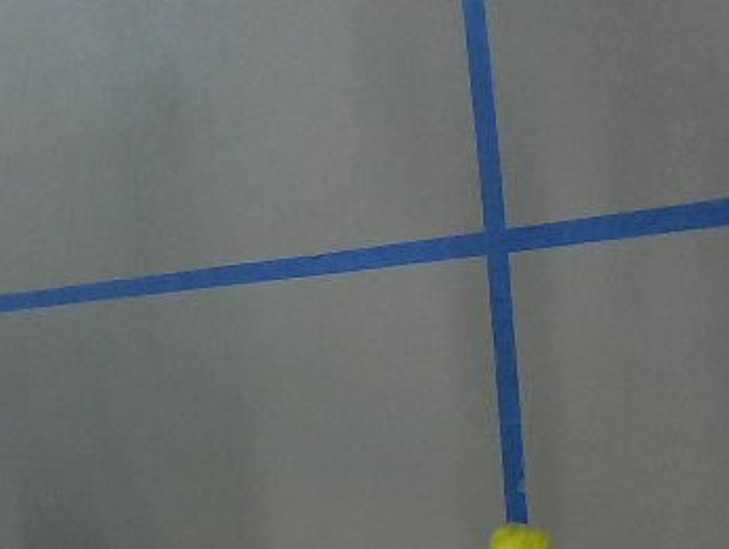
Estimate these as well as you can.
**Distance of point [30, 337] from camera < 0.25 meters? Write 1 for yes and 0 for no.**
0

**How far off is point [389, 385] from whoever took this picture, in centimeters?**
44.1 centimeters

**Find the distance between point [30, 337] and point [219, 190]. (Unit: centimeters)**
16.9 centimeters

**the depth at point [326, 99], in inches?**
18.0 inches

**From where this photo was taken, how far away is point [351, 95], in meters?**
0.450 meters

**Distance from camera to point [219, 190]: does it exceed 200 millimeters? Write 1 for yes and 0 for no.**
1

